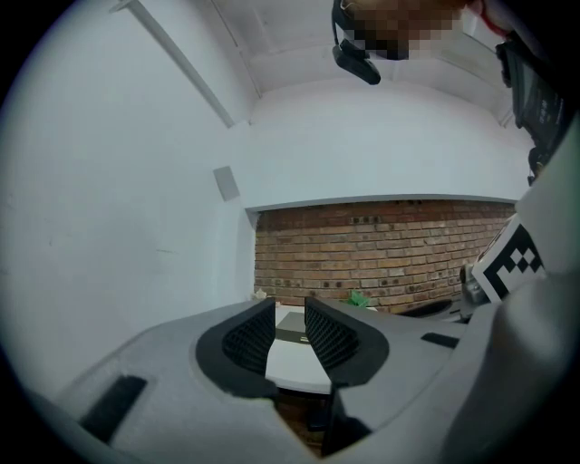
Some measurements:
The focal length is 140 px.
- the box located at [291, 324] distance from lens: 46.6 cm
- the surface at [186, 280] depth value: 58.2 cm
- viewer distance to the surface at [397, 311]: 65.5 cm
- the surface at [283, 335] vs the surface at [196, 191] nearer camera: the surface at [283, 335]
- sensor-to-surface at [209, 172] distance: 78.1 cm
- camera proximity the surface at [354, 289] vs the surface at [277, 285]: the surface at [354, 289]
